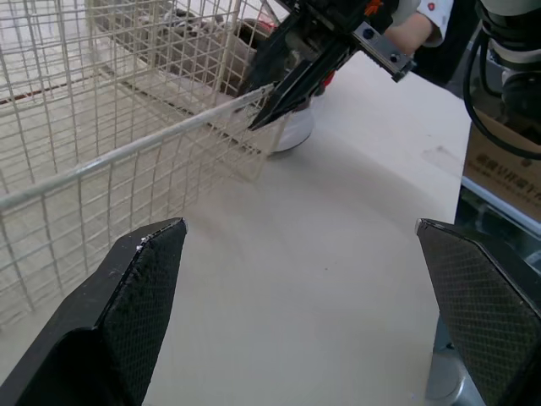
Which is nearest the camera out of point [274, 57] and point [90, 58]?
point [274, 57]
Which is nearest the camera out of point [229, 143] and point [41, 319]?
point [41, 319]
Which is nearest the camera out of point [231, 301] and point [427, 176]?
point [231, 301]
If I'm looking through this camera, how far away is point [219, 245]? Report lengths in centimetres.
~23.9 centimetres
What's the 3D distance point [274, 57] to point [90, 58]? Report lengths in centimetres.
~20.0 centimetres
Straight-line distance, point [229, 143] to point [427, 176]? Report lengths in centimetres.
~25.5 centimetres
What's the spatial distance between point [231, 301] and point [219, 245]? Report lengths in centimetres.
~4.3 centimetres
